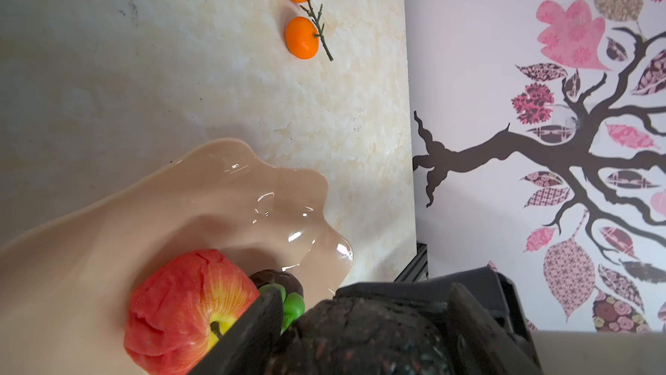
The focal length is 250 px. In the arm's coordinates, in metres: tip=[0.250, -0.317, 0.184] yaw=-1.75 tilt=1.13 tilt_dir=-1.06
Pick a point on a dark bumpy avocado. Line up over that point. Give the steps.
Dark bumpy avocado: at (360, 345)
Spot straight below the gripper: (190, 262)
Gap right in the image ~ -0.022 m (as if seen from straight overhead; perspective puts the point's pixel right of the landing spot)
Gap up in the image ~ -0.001 m
Image right, in the arm's axes = (cos(yaw), sin(yaw)) = (cos(-1.75), sin(-1.75)) = (-0.178, -0.984)
Image up, in the arm's axes = (-sin(yaw), cos(yaw)) = (0.984, -0.178)
Move = gap right * image right + gap up * image up = -0.022 * (-0.178, -0.984) + (-0.001) * (0.984, -0.178) = (0.003, 0.022) m
Goal = tip + move = (0.250, -0.317) + (0.003, 0.022) = (0.253, -0.295) m
Distance to move = sqrt(0.003**2 + 0.022**2) = 0.022 m
Already lined up (within 0.02 m)? 0.022 >= 0.02, so no
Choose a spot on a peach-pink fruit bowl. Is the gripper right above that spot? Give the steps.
Peach-pink fruit bowl: at (232, 197)
Spot straight below the gripper: (190, 262)
Gap right in the image ~ 0.034 m
Gap up in the image ~ 0.038 m
Image right, in the arm's axes = (cos(yaw), sin(yaw)) = (cos(-1.75), sin(-1.75)) = (-0.178, -0.984)
Image up, in the arm's axes = (-sin(yaw), cos(yaw)) = (0.984, -0.178)
Move = gap right * image right + gap up * image up = 0.034 * (-0.178, -0.984) + 0.038 * (0.984, -0.178) = (0.031, -0.040) m
Goal = tip + move = (0.250, -0.317) + (0.031, -0.040) = (0.281, -0.357) m
Distance to move = sqrt(0.031**2 + (-0.040)**2) = 0.051 m
Lined up (within 0.02 m)? 0.051 >= 0.02, so no
